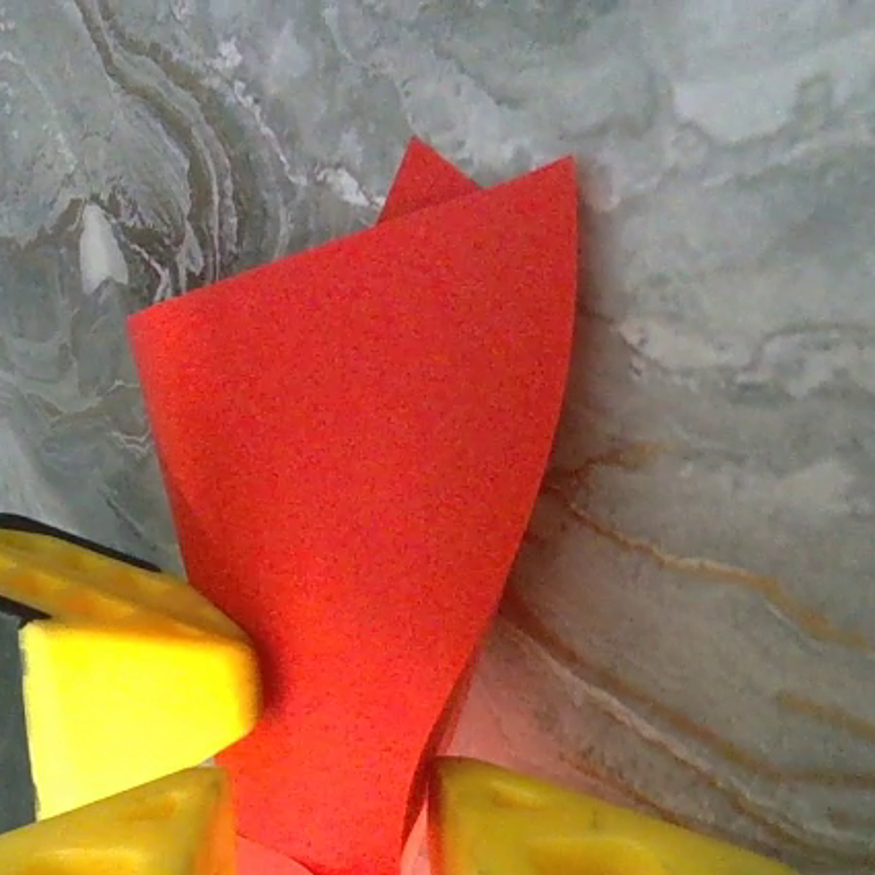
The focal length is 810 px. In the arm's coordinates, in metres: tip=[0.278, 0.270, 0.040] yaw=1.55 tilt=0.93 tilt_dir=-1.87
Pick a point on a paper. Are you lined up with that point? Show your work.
Paper: pixel (363, 474)
Where the gripper would land if it went straight down: (465, 735)
Gap right in the picture ≈ -0.016 m
Gap up in the picture ≈ 0.033 m
Picture right, in the arm's axes = (cos(yaw), sin(yaw)) = (cos(1.55), sin(1.55)) = (0.021, 1.000)
Picture up, in the arm's axes = (-sin(yaw), cos(yaw)) = (-1.000, 0.021)
Move = gap right × picture right + gap up × picture up = -0.016 × (0.021, 1.000) + 0.033 × (-1.000, 0.021) = (-0.033, -0.015) m
Goal = tip + move = (0.278, 0.270) + (-0.033, -0.015) = (0.245, 0.255) m
Length of the move = √((-0.033)² + (-0.015)²) = 0.036 m
Lined up (within 0.02 m)? 0.036 ≥ 0.02, so no
